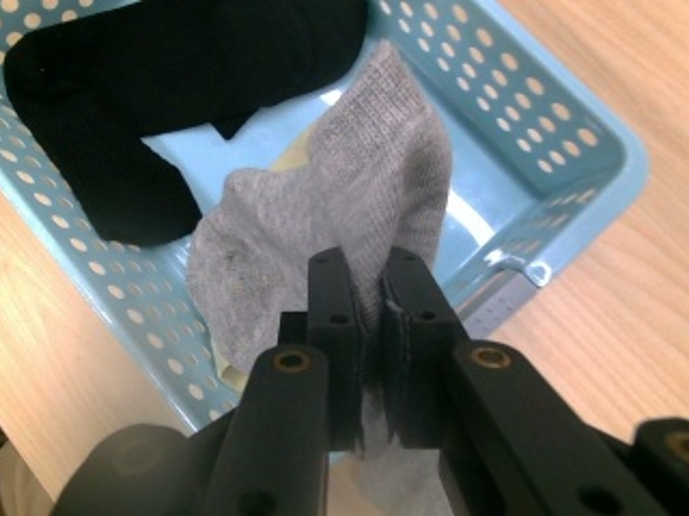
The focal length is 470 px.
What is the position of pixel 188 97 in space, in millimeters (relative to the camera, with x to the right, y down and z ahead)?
(-94, -96, 276)

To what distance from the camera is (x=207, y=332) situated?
0.257 m

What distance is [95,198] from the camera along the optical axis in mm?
248

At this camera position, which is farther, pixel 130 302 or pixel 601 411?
pixel 601 411

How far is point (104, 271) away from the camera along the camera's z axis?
218 millimetres

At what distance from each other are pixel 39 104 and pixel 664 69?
348mm

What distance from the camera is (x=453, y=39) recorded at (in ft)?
0.729

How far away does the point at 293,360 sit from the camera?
0.072 metres

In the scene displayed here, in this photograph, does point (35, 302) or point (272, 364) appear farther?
point (35, 302)

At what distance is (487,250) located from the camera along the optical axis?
25.7 centimetres

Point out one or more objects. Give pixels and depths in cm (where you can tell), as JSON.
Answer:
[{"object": "grey knitted sock", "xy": [339, 228]}, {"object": "perforated blue plastic basket", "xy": [578, 134], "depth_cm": 19.9}]

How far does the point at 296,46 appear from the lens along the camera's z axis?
0.857 ft

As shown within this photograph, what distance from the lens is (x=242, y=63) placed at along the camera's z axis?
0.269m

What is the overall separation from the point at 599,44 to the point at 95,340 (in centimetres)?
34.2

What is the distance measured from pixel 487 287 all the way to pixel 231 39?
20.2cm

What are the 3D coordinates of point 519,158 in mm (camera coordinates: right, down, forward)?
(93, -53, 253)

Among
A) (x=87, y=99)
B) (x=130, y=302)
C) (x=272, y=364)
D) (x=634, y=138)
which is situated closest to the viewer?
(x=272, y=364)

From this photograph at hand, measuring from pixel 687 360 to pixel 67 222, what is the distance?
32.4 centimetres
